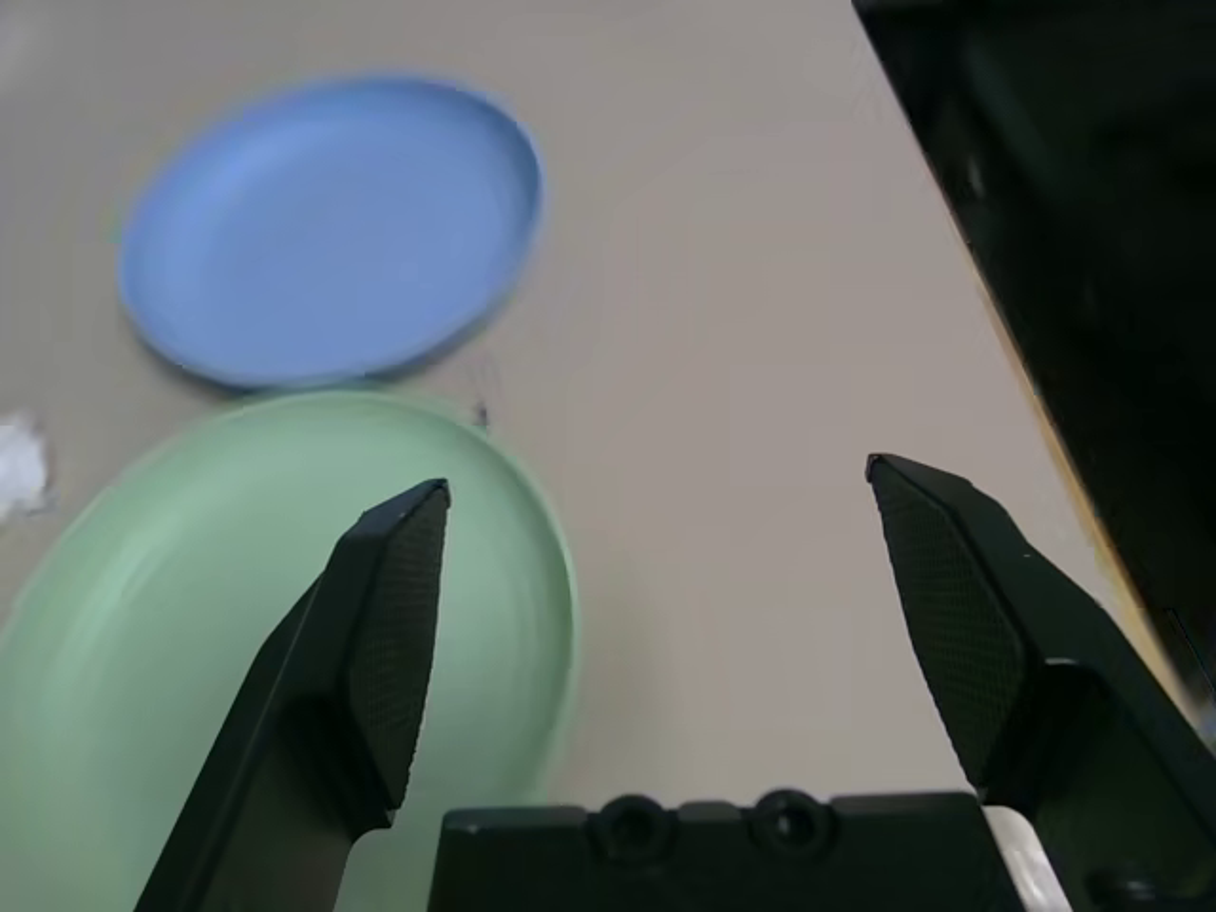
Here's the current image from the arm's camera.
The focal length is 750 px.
Q1. From this photo, how wide is the blue plate @ <348, 223> (metres)?
A1. 0.188

Q2. What's the depth to the green plate @ <145, 616> (metres)?
A2. 0.262

Q3. For this image, determine the depth of the blue plate @ <348, 223>. (in metres)
A3. 0.348

Q4. I'm wondering how far the blue plate @ <348, 223> is from the green plate @ <145, 616>. (in metres)
A4. 0.192

